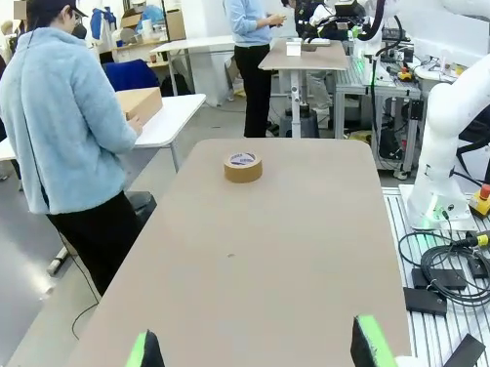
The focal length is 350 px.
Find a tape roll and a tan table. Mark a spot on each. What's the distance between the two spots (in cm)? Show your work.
Tape roll: at (242, 167), depth ≈ 96.0 cm
Tan table: at (291, 286), depth ≈ 67.0 cm
Difference across the image ≈ 29.3 cm
Depth difference = 96.0 - 67.0 = 29.0 cm
Total distance = sqrt(difference across the image^2 + depth difference^2) = sqrt(29.3^2 + 29.0^2) = 41.2 cm
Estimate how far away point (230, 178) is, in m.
0.99
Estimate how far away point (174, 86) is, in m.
3.73
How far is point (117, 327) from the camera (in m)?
0.63
